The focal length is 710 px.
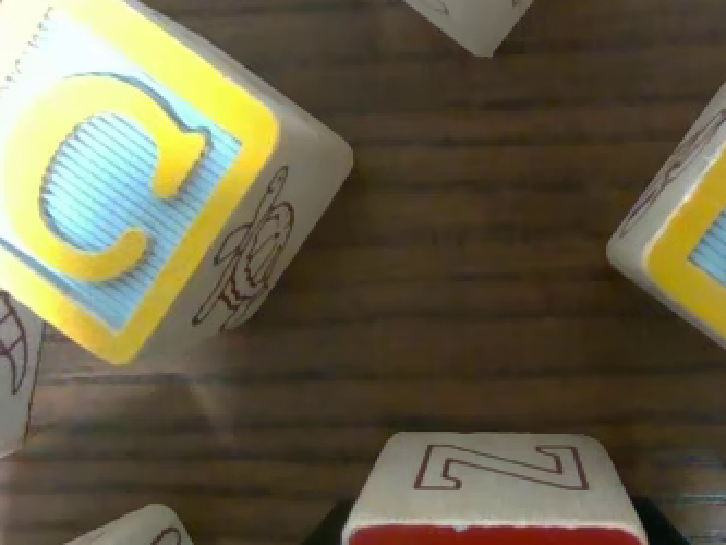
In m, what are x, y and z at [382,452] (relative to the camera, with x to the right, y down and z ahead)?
(0.003, 0.023, 0.091)

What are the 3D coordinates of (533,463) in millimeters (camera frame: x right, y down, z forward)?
(21, 23, 84)

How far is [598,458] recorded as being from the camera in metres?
0.08

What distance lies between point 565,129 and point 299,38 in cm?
3.8

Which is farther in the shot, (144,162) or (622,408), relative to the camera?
(622,408)

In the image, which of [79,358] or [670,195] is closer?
[670,195]

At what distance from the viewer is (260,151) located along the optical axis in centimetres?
6.9

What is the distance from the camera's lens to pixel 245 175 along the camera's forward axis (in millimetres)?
69

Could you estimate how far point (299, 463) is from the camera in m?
0.10

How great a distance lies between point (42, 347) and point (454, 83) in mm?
69

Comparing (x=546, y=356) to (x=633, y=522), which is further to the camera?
(x=546, y=356)

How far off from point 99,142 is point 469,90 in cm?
4.6

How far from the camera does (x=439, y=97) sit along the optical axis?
9.5 cm

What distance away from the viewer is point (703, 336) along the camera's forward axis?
8.9cm

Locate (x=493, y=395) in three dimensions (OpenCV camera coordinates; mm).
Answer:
(18, 17, 96)

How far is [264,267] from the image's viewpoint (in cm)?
9.0

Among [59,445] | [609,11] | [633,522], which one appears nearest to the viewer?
[633,522]

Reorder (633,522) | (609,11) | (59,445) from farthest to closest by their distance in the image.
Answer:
(59,445)
(609,11)
(633,522)

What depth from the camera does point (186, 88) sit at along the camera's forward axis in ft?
0.23

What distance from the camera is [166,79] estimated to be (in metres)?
0.07

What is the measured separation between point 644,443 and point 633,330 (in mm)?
16
